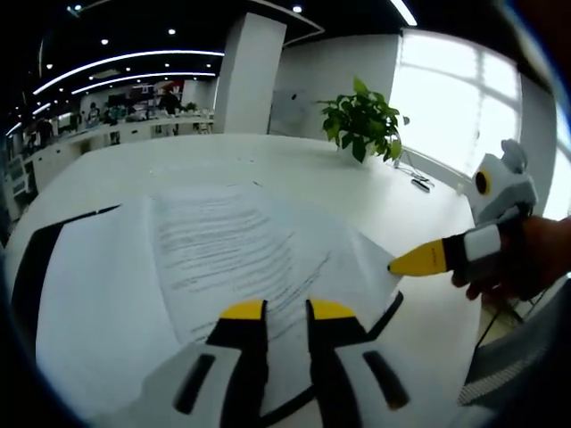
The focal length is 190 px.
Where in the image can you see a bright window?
(446,99)

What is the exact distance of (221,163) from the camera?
1.454ft

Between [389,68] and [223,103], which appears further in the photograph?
[223,103]

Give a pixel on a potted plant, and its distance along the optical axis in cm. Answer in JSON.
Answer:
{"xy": [361, 119], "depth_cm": 62.6}

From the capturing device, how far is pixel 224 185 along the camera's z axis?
0.314 m

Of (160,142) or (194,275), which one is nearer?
(194,275)

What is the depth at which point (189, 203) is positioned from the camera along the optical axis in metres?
0.236

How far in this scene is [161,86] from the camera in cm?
394.1

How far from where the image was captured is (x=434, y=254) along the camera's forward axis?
10.4 cm

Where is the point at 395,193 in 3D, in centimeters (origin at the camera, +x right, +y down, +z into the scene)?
(32.7, -6.3, 49.8)

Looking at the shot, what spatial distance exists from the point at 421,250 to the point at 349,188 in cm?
34.1

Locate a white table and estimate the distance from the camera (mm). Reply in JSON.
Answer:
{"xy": [294, 165], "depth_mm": 530}

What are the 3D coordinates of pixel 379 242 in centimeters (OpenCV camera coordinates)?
(13.6, 4.2, 25.2)

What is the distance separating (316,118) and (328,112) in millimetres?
2278

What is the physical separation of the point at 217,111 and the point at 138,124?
1268 mm

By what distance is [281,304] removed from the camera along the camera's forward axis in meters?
0.135

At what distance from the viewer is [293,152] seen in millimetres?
698

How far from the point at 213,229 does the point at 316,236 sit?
12.1 cm

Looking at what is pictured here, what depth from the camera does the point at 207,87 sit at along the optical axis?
502.4 centimetres

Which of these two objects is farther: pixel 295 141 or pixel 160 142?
pixel 295 141
